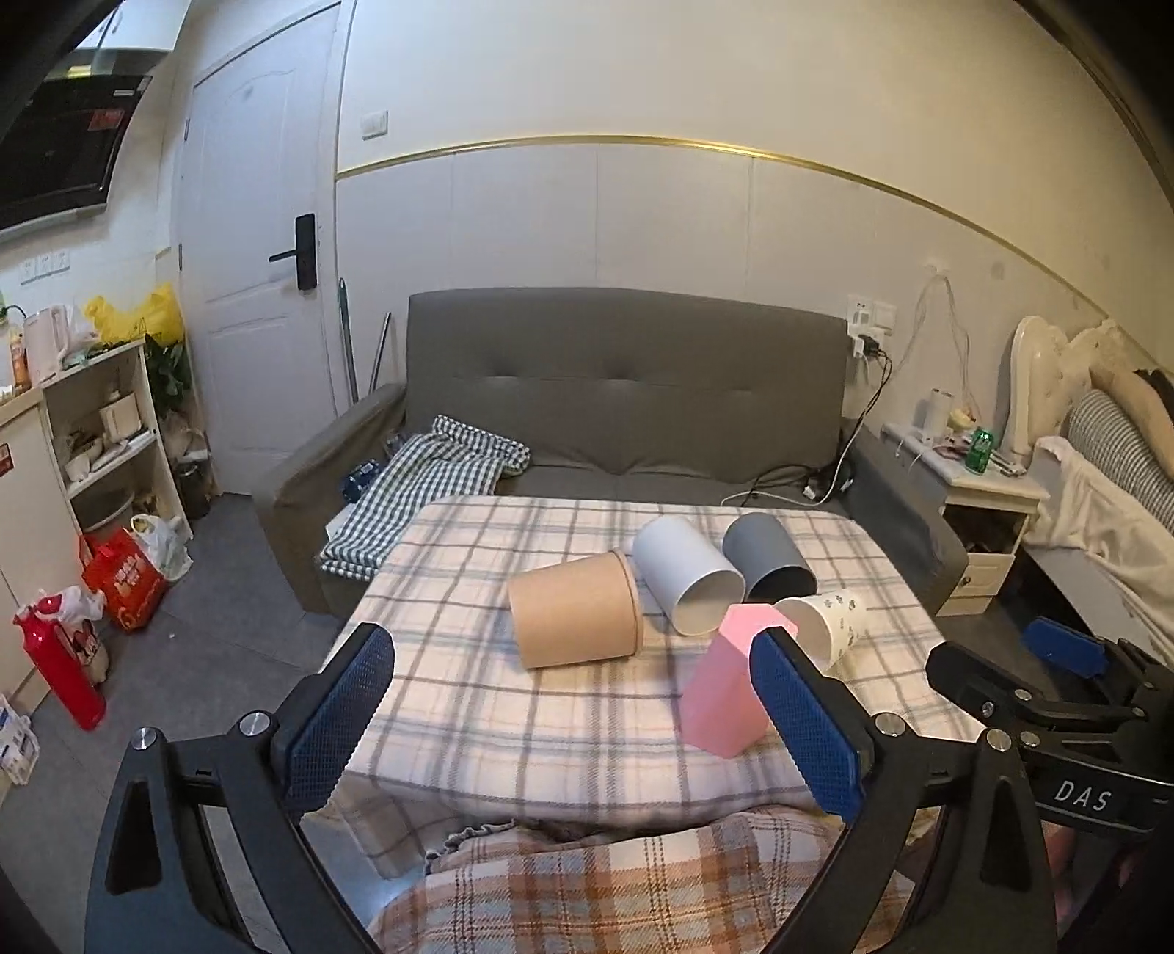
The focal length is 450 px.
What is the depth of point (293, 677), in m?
0.865
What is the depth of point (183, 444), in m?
1.443
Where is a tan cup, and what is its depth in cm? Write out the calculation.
Location: (577, 610)
Endpoints: (513, 627), (638, 599)
Apparent span = √((638 − 513)² + (627 − 599)²) = 128 px
Real span ≈ 8.8 cm
Depth = focal length × real span / apparent span = 450 × 8.8 / 128 = 30.9 cm
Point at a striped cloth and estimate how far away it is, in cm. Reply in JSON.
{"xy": [454, 459], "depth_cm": 103.2}
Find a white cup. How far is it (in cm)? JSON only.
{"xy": [829, 621], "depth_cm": 29.8}
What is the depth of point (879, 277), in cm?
93.5
